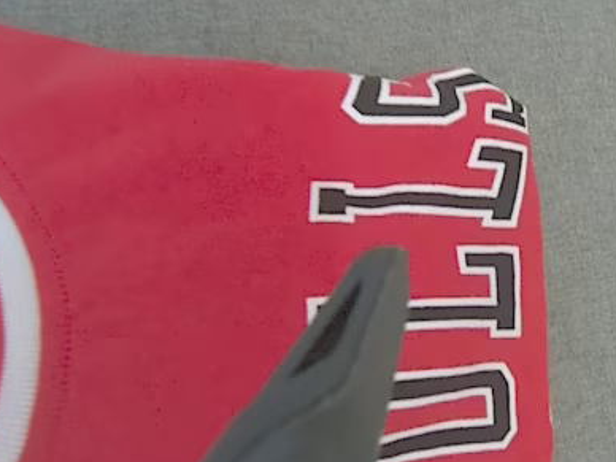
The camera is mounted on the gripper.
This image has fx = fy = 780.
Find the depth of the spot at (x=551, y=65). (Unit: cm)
32.0 cm
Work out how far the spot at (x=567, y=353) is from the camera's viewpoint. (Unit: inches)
11.4 in
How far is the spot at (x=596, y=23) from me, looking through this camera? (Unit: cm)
33.0 cm
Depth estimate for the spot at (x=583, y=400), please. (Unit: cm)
28.6 cm
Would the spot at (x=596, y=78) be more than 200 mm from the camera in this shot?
Yep
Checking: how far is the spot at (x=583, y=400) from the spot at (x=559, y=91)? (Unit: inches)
5.1 in
